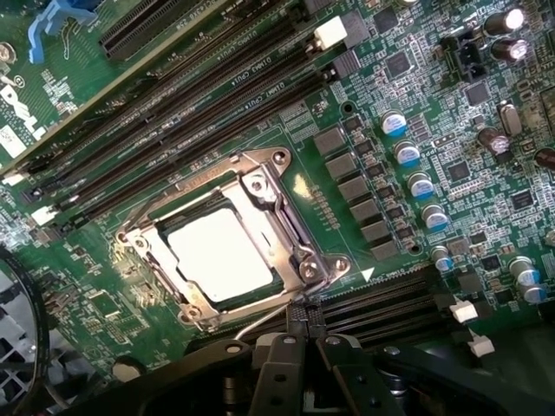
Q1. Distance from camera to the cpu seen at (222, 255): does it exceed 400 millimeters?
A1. no

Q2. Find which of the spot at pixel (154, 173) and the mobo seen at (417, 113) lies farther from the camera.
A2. the spot at pixel (154, 173)

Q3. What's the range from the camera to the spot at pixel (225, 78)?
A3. 13.0 centimeters

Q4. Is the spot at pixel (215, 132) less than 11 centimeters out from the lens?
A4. no

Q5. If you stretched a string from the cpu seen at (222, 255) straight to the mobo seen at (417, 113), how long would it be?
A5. 10.1 centimeters

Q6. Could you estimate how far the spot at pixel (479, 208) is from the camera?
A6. 13.4 centimeters

